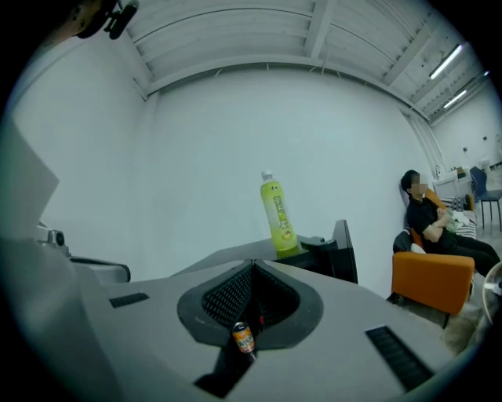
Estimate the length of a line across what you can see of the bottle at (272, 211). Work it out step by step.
Actual span ≈ 5.2 cm
Endpoints: (266, 213), (285, 208)
Span in the image = √((285 − 266)² + (213 − 208)²) = 20 px
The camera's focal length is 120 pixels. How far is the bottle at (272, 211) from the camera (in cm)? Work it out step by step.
Distance = focal length × actual span ÷ span in the image = 120 × 5.2 ÷ 20 = 31.2 cm
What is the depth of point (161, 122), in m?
0.784
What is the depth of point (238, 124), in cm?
76.5
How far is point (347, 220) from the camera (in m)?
0.642
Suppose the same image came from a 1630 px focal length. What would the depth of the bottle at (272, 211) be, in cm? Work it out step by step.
Distance = focal length × actual span ÷ span in the image = 1630 × 5.2 ÷ 20 = 423.8 cm
